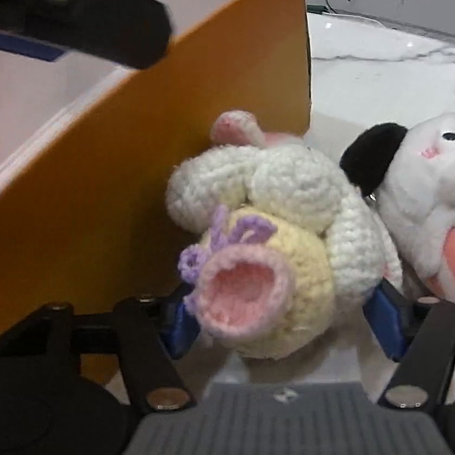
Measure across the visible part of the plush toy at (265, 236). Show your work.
Actual size ≈ 6.3 cm
Endpoints: (211, 149), (325, 330)
Size in the image = sqrt((325 - 211)^2 + (330 - 149)^2) = 214 px
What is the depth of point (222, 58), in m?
0.170
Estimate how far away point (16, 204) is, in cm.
10.3
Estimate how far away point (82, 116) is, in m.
0.118
